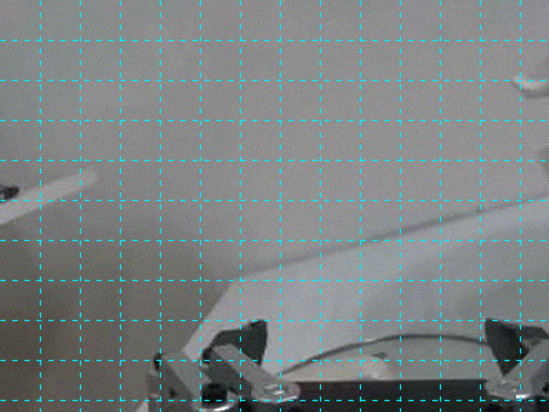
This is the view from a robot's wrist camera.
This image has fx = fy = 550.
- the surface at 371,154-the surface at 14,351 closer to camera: the surface at 371,154
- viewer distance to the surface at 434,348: 16.9 inches
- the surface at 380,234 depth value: 28.9 inches
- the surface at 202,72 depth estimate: 28.9 inches
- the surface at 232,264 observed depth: 31.7 inches
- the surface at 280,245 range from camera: 30.6 inches
